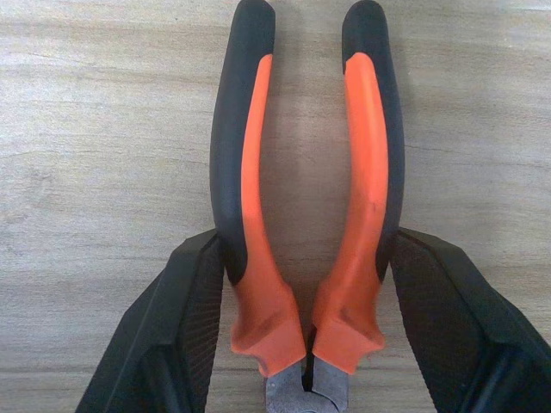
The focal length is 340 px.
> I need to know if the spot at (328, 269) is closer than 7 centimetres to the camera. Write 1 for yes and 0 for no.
0
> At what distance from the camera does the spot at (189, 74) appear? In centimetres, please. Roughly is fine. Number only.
11
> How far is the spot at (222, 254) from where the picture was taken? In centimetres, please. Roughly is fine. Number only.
9
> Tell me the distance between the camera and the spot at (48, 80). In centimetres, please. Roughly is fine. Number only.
11
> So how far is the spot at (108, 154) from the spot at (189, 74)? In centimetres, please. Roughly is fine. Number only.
4
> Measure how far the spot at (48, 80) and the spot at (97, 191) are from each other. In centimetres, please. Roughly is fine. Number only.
4
